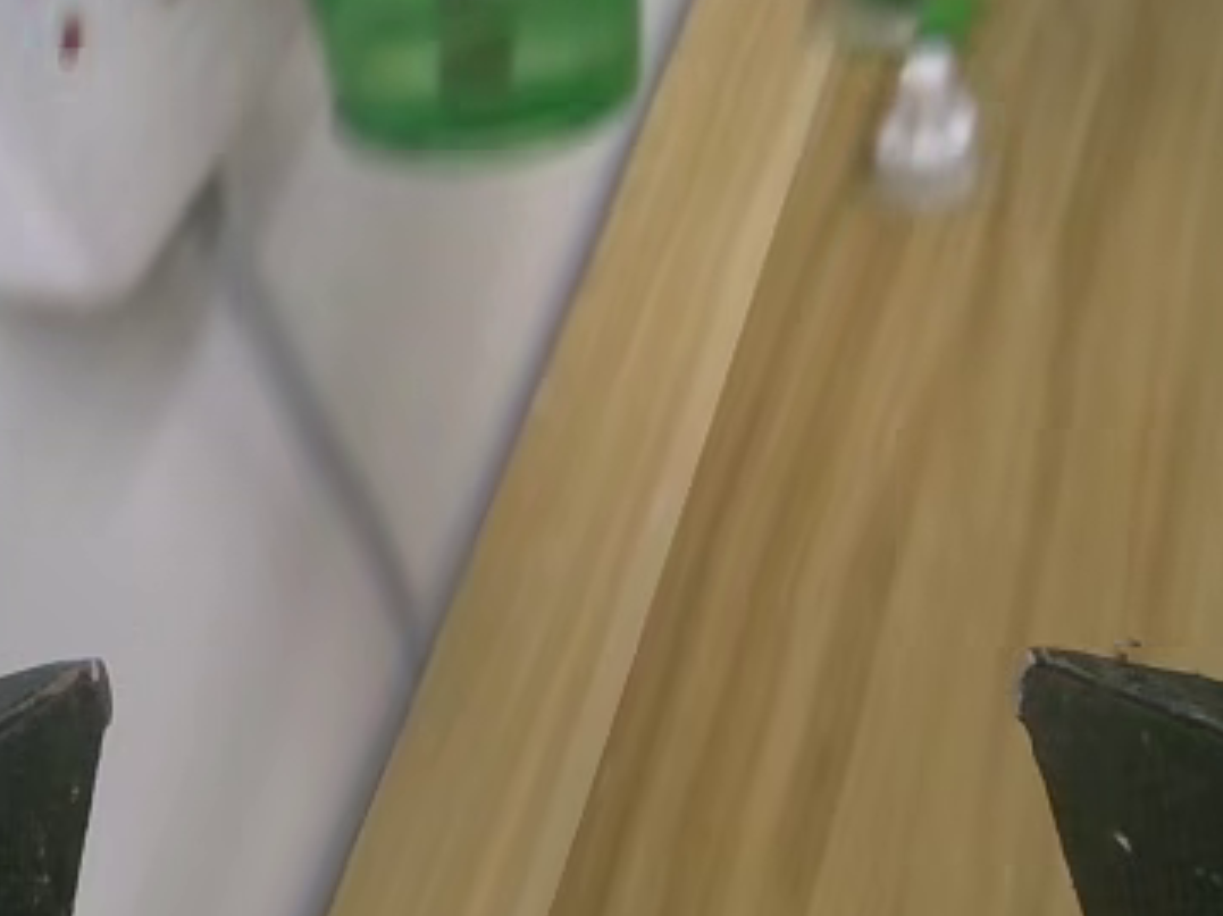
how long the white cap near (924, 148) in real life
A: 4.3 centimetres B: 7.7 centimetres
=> A: 4.3 centimetres
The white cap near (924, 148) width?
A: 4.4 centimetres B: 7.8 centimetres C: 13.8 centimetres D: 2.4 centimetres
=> D: 2.4 centimetres
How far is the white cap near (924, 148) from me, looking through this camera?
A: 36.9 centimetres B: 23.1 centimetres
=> A: 36.9 centimetres
